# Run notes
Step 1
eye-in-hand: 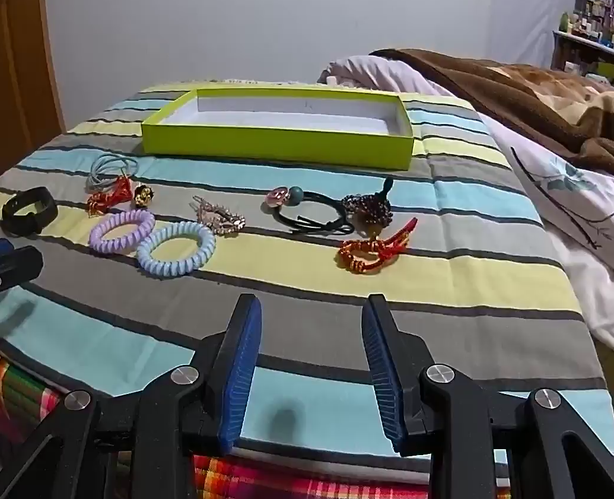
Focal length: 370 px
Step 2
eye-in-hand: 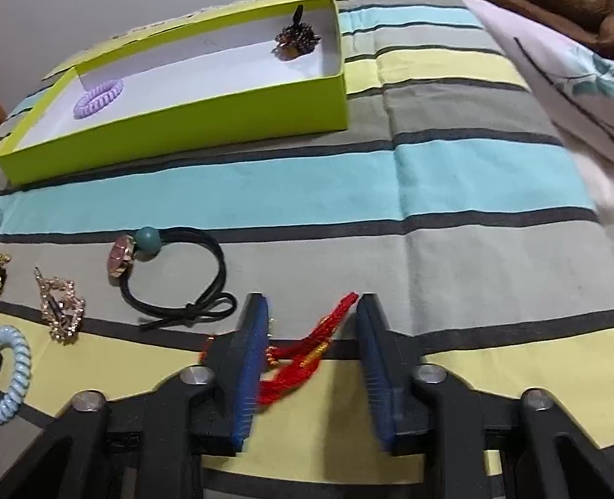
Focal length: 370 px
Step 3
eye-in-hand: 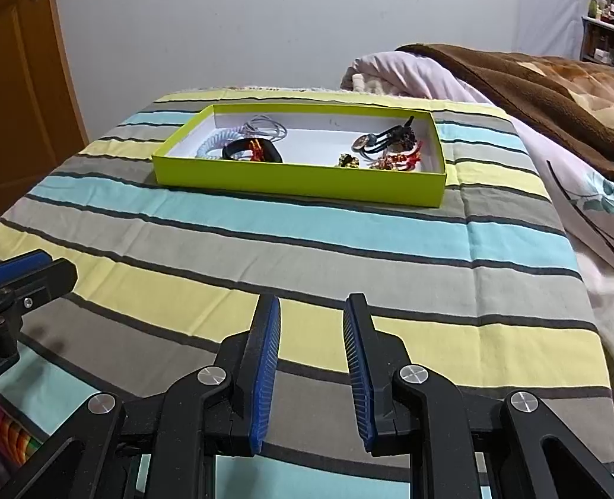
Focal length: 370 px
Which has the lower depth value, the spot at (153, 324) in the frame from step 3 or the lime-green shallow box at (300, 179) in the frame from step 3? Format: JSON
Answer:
{"estimate": "spot at (153, 324) in the frame from step 3"}
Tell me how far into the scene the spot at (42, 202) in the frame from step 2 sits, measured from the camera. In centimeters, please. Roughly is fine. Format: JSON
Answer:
{"estimate_cm": 21}
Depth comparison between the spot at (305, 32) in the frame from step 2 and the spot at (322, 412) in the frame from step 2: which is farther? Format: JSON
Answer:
{"estimate": "spot at (305, 32) in the frame from step 2"}
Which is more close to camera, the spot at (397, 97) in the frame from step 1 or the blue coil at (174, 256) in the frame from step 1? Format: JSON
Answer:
{"estimate": "blue coil at (174, 256) in the frame from step 1"}
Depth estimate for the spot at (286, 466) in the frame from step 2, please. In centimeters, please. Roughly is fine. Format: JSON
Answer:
{"estimate_cm": 10}
